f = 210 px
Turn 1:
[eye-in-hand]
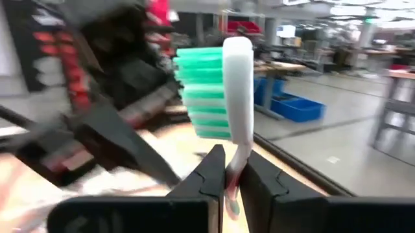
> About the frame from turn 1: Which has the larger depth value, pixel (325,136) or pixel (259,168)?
Pixel (325,136).
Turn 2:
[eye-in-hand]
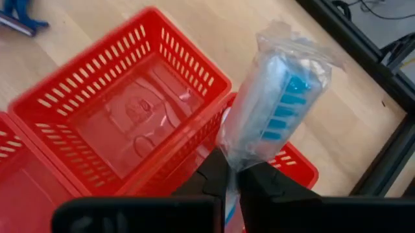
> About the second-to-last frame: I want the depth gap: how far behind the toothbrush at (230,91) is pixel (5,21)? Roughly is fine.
3.1 m.
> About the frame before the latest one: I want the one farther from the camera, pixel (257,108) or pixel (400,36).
Pixel (400,36).
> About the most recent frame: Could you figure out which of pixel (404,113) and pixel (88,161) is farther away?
Pixel (404,113).
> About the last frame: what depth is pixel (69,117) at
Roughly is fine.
0.2 m.
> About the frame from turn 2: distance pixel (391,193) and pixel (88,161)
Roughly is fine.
0.3 m.
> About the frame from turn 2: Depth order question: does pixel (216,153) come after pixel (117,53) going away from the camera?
No.
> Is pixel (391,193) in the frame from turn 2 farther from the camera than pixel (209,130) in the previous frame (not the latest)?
Yes.
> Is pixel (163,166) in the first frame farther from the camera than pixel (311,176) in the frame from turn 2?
No.
